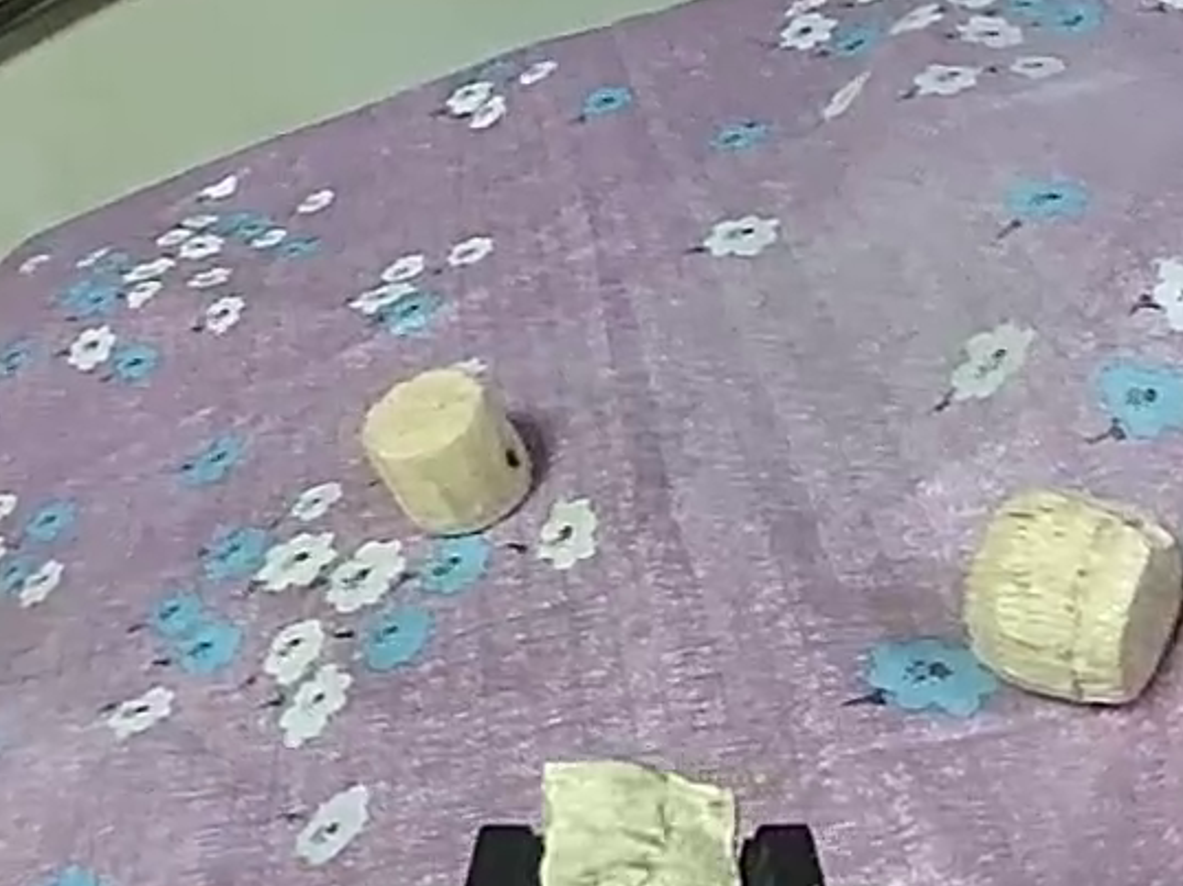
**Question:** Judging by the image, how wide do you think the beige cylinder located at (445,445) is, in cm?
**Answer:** 3.3

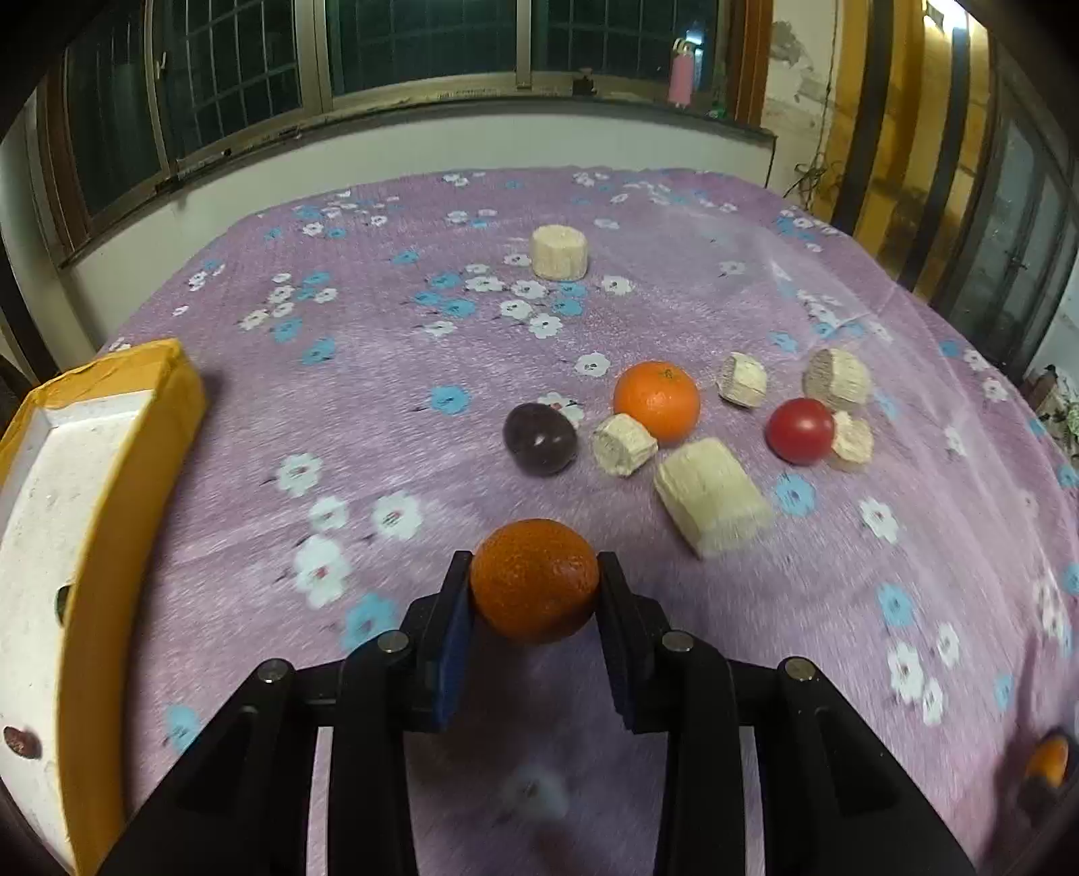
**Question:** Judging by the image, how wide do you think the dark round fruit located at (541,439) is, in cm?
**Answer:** 2.3

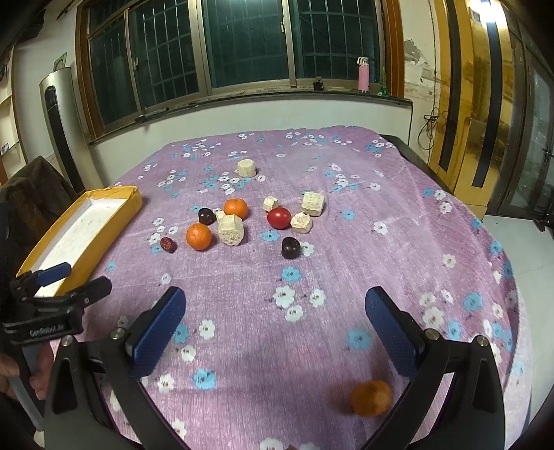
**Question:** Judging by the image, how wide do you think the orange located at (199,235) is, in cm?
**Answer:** 3.5

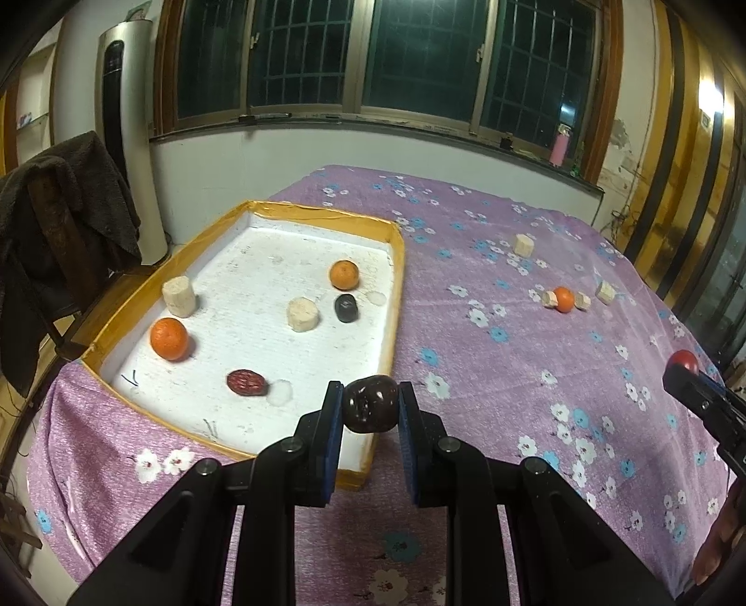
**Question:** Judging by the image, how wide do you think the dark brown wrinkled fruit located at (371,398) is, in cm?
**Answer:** 2.2

